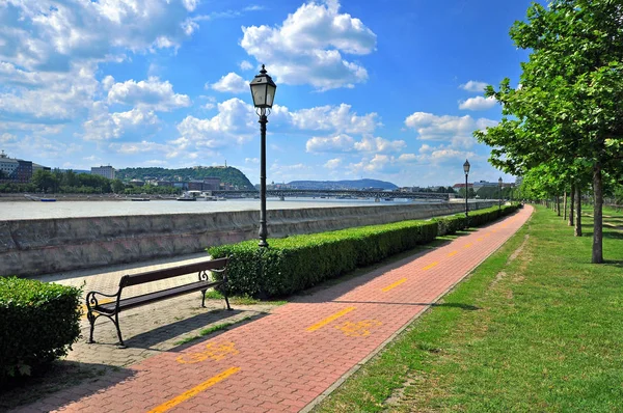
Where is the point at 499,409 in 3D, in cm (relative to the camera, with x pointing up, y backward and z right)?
(-197, -424, 183)

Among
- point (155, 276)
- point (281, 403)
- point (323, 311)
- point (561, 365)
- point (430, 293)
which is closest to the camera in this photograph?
point (281, 403)

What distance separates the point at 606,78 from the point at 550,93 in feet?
4.94

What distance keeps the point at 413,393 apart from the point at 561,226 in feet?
107

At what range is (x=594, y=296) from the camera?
31.1ft

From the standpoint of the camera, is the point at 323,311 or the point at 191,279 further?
the point at 191,279

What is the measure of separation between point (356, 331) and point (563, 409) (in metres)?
3.17

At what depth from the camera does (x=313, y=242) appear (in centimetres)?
1070

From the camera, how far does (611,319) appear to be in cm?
764

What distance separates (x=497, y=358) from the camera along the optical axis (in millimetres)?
5656

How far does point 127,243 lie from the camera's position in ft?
43.1

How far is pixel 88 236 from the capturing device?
1223 cm

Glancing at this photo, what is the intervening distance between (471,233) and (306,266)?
67.7 feet

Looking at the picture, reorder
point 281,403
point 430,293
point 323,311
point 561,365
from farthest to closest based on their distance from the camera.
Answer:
point 430,293, point 323,311, point 561,365, point 281,403

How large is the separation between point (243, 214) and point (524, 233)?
715 inches

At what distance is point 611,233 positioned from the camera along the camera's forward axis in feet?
81.4

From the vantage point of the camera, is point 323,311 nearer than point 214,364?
No

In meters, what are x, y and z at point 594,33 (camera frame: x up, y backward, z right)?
(5.22, -13.21, 8.54)

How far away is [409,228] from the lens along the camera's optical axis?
61.4ft

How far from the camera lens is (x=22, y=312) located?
4.67 m

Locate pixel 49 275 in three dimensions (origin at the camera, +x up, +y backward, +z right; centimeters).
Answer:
(-169, -1070, -641)

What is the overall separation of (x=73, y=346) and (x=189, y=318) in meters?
1.93

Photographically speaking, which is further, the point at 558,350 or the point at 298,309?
the point at 298,309
